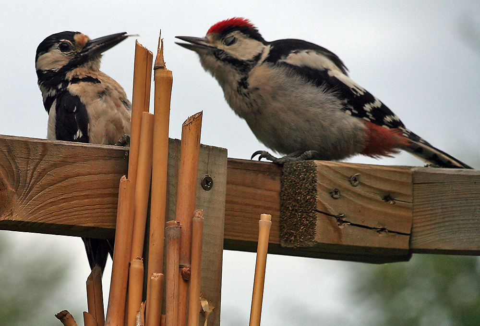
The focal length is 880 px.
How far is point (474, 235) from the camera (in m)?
0.448
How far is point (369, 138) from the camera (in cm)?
59.7
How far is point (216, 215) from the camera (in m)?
0.405
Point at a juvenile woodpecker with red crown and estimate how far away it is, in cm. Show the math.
Position in the image: (304, 99)
Opposite edges: (176, 37), (469, 167)
Apparent span = sqrt((469 - 176)**2 + (167 - 37)**2) = 321 px
Physical span ~ 22.0 cm
Distance from the camera = focal length * physical span / apparent span = 880 * 22.0 / 321 = 60.3 cm
